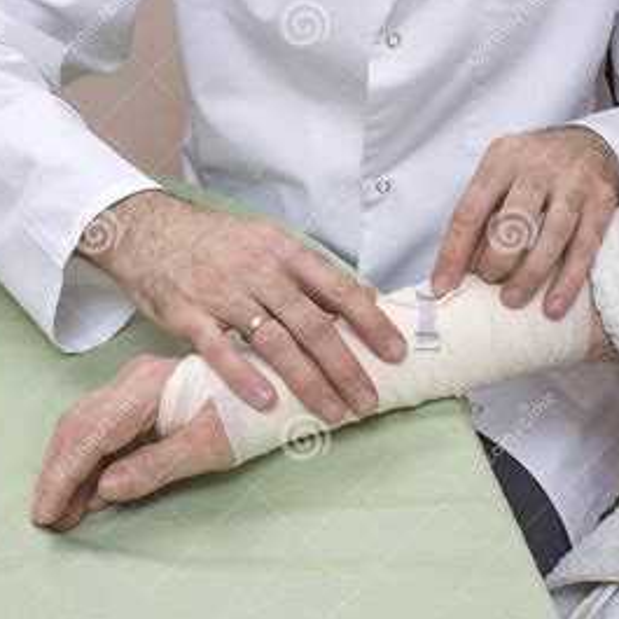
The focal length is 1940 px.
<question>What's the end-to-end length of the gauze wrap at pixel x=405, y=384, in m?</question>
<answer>0.260 m.</answer>
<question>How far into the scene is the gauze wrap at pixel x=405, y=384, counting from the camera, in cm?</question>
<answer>109.0 cm.</answer>
